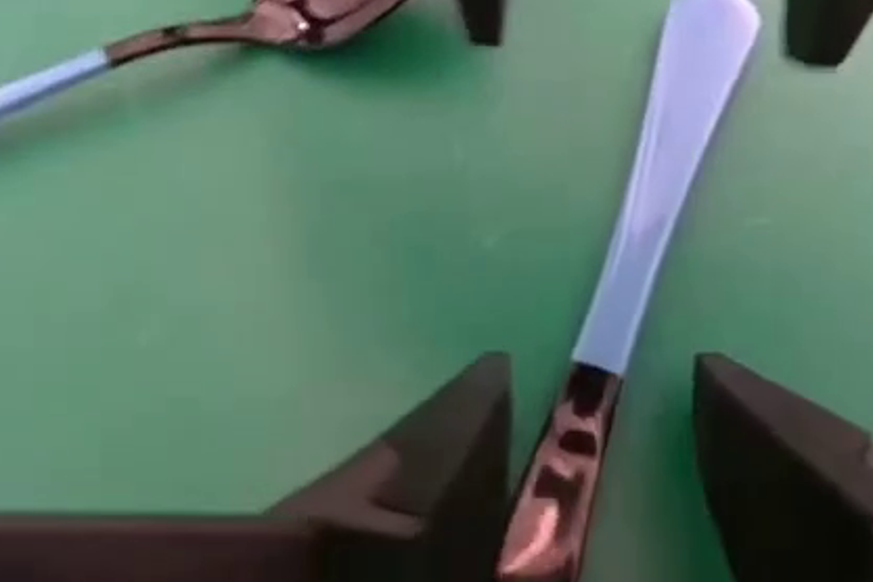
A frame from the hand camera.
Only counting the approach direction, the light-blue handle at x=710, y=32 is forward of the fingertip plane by 7 centimeters.
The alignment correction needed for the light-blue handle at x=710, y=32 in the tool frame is 3 centimeters right and 5 centimeters up.
